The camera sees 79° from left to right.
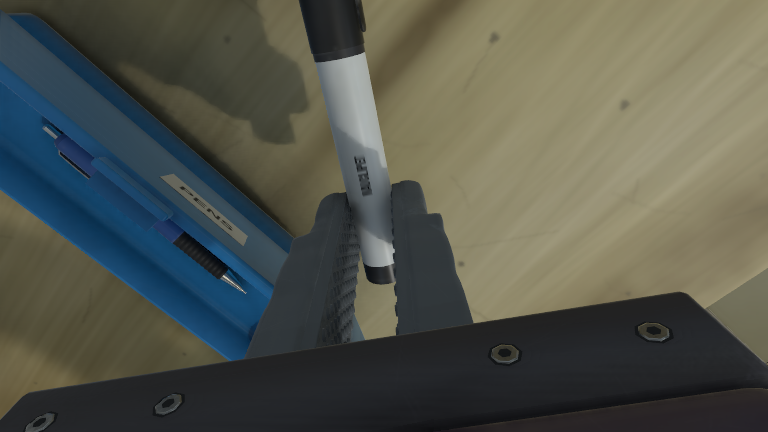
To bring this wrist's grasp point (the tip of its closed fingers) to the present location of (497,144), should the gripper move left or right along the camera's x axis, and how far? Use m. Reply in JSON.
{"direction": "right", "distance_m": 0.063}

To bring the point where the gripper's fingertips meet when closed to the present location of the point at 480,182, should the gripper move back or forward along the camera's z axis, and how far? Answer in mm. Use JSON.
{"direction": "forward", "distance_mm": 68}

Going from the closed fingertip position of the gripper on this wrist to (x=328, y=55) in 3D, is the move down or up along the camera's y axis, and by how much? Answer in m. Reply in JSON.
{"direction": "up", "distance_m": 0.050}

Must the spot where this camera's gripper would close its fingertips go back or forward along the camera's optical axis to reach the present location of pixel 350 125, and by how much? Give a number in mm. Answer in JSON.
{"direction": "back", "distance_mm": 28}

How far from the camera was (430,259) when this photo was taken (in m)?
0.118

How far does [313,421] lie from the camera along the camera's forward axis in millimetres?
62

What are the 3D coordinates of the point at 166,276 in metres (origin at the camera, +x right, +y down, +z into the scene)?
(-0.135, 0.037, 0.290)

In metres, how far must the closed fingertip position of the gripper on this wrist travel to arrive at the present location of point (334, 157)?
0.080

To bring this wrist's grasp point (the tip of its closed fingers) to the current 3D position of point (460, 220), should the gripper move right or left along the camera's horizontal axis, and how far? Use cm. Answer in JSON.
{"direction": "right", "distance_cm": 4.7}

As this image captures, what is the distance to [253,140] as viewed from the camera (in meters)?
0.255

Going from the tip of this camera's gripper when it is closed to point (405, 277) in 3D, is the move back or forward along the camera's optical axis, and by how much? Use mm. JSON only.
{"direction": "back", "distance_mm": 72}

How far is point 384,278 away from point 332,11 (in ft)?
0.318

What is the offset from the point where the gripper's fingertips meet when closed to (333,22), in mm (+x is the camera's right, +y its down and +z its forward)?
(-12, -59, -42)

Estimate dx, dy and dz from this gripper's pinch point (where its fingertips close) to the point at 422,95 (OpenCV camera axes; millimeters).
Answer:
(23, -61, 51)

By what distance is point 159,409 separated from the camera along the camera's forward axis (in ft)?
0.227

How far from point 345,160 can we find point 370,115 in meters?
0.018

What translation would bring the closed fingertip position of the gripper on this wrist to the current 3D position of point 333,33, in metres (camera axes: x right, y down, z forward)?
(-0.012, -0.056, -0.041)

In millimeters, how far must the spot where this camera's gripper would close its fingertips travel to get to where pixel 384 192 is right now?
18

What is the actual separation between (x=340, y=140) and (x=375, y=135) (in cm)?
1.2

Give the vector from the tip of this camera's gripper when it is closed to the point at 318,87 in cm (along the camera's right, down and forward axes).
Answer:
(-3.0, -6.6, 5.4)
